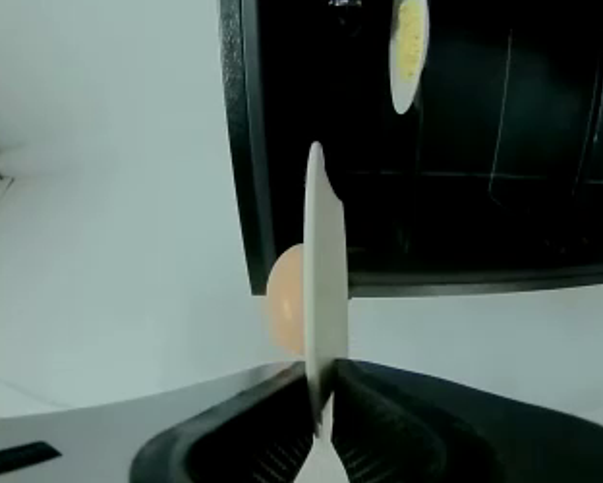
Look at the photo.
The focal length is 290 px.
1. How much distance separates the camera from the spot at (244,85)? A rough figure will do.
approximately 232 millimeters
2. How much distance separates the camera from the spot at (488,126)? A rough figure will do.
approximately 499 millimeters
3. How much distance separates the camera from the spot at (256,234)? A rough figure will do.
approximately 302 millimeters
4. How much distance separates the camera from the spot at (244,130)? A rough figure will do.
approximately 251 millimeters
5. How much distance separates the camera from the spot at (453,56)? A rough figure will do.
approximately 435 millimeters
6. How much distance separates the camera from the spot at (240,91)? A rough figure will do.
approximately 235 millimeters
